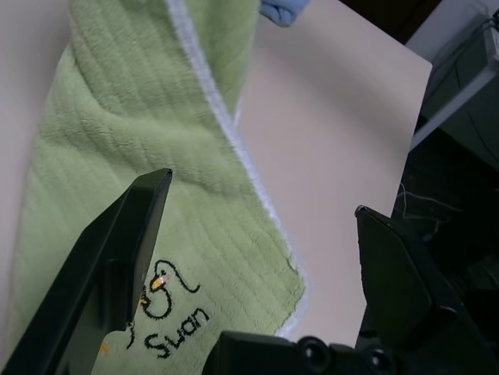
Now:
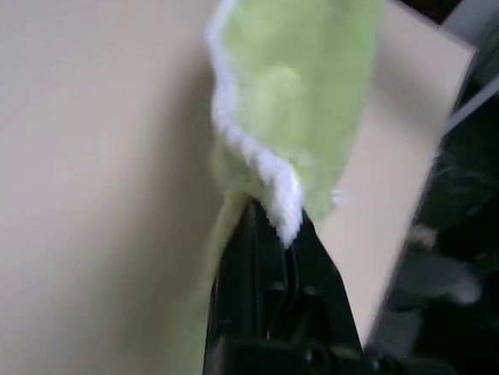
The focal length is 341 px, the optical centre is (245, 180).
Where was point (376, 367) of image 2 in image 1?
on the gripper
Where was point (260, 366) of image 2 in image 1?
on the gripper
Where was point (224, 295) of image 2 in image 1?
on the gripper
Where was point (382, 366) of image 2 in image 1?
on the gripper
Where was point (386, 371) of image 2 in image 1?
on the gripper
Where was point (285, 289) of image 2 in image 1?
on the gripper
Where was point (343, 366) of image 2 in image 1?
on the gripper
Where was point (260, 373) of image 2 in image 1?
on the gripper
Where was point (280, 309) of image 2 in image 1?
on the gripper
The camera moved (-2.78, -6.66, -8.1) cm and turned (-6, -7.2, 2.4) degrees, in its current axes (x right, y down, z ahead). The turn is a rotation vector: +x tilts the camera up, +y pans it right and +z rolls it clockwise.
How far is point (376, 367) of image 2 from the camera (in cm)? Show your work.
In image 1: it moves with the camera, so can't triangulate
Estimated depth ~ 6.0 cm
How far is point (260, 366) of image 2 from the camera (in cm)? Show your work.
In image 1: it moves with the camera, so can't triangulate
Estimated depth ~ 5.7 cm
